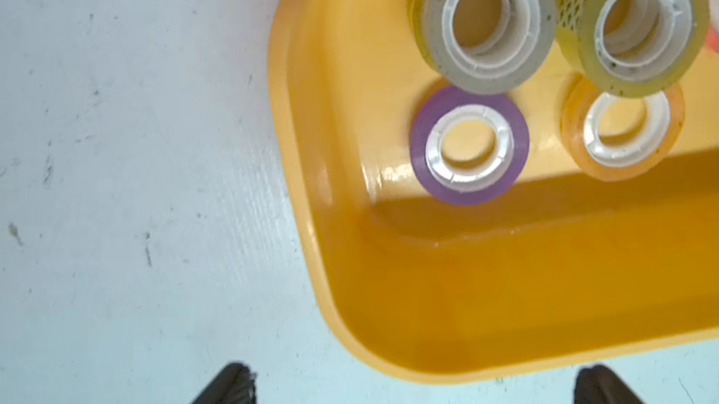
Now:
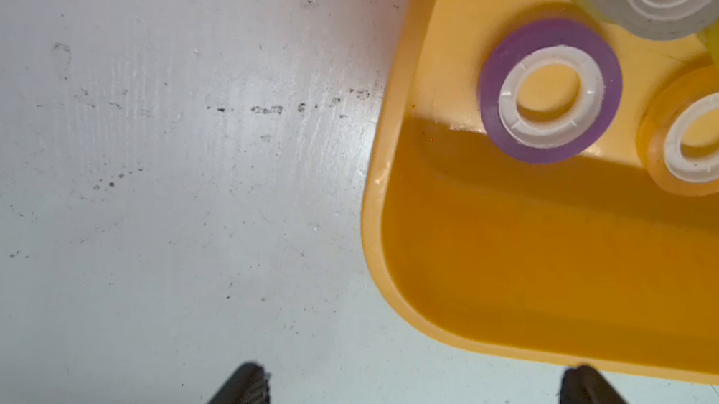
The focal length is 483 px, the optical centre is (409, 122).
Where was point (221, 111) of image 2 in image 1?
out of view
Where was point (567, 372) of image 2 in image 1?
on the gripper
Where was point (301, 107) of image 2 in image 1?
out of view
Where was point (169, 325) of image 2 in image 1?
out of view
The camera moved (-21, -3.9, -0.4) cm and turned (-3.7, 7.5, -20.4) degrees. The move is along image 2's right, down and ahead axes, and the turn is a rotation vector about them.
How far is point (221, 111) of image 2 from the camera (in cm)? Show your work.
In image 1: out of view, so can't triangulate
Depth by eye ~ 18.5 cm
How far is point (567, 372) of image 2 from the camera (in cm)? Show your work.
In image 1: it moves with the camera, so can't triangulate
Depth by eye ~ 9.3 cm
